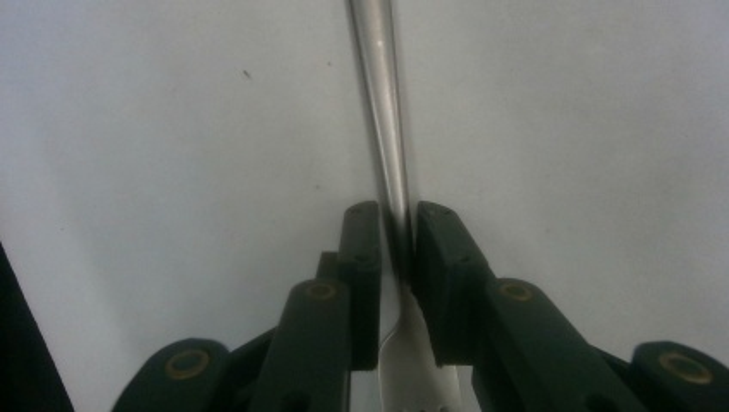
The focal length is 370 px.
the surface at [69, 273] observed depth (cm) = 11.2
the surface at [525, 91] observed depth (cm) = 10.7
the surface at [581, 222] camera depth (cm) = 10.8
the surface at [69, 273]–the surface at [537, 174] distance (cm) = 14.2
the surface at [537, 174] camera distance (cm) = 10.8
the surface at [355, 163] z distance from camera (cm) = 10.9
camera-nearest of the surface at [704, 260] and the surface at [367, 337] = surface at [367, 337]
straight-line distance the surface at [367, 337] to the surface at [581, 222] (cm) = 7.5
